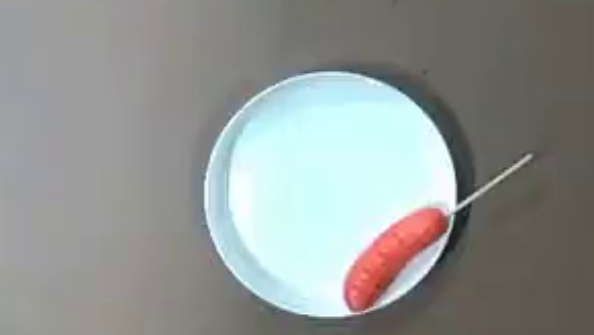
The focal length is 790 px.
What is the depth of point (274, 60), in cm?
58.0
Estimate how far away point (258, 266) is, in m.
0.598
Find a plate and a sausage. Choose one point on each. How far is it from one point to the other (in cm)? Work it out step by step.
Plate: at (329, 154), depth ≈ 58.6 cm
Sausage: at (417, 231), depth ≈ 56.8 cm
Offset in the image plane ≈ 8.3 cm
Depth offset = 58.6 - 56.8 = 1.8 cm
Total distance = √(offset in the image plane² + depth offset²) = √(8.3² + 1.8²) = 8.5 cm
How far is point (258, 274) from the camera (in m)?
0.596
